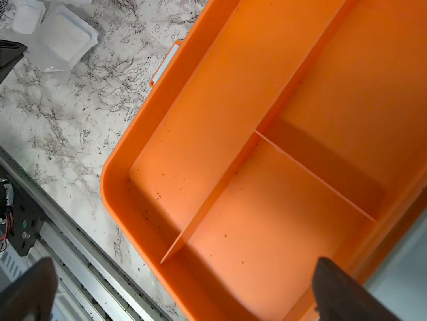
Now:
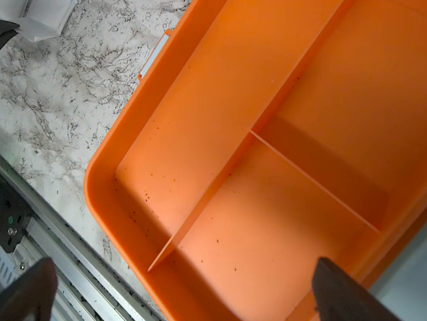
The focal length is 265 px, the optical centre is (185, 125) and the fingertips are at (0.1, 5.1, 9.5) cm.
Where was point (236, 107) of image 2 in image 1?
[242, 110]
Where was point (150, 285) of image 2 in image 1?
[162, 277]
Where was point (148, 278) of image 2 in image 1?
[161, 271]
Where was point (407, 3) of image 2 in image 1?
[398, 12]
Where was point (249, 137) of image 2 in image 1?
[254, 137]
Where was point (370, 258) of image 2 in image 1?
[368, 246]
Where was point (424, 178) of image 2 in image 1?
[416, 171]
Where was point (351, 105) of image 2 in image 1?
[349, 106]
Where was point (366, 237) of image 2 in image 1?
[364, 227]
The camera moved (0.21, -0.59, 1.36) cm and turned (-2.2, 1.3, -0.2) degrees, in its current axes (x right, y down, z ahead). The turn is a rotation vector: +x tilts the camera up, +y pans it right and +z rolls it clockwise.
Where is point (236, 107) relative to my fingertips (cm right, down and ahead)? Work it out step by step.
Same point in image 1: (242, 110)
Lens distortion: small
With the camera's turn undone = (242, 110) rotated by (2.2, -1.3, 0.2) degrees = (236, 100)
Shift in y = 100 - 107 = -7 px, too small to triangulate
Depth ≈ 18.0 cm
Right of the camera = (x - centre x) × depth / focal length = (236 - 185) × 18.0 / 265 = 3.5 cm
Down from the camera = (y - centre y) × depth / focal length = (107 - 125) × 18.0 / 265 = -1.2 cm
Offset = (right, down, depth) - fingertips = (3.5, -1.2, 18.0) - (0.1, 5.1, 9.5) = (3.4, -6.3, 8.5) cm
If I closed now, would that point be between the fingertips? no
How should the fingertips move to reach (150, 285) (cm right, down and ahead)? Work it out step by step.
Same point in image 1: (162, 277)
Lens distortion: small
With the camera's turn undone = (162, 277) rotated by (2.2, -1.3, 0.2) degrees = (156, 264)
Shift in y = 264 - 285 = -21 px
Pixels from centre = 264 - 125 = 139 px
Depth = (focal length × move down - pixels from centre × move ahead) / shift = (265 × (-0.59) - 139 × 1.36) / (-21) = (-156.35 - 189.04) / (-21) = -345.39 / (-21) = 16.4 cm
Right of the camera ≈ -2.2 cm
Down from the camera ≈ 9.2 cm
Offset = (right, down, depth) - fingertips = (-2.2, 9.2, 16.4) - (0.1, 5.1, 9.5) = (-2.3, 4.1, 6.9) cm
If I closed now, would that point be between the fingertips? no
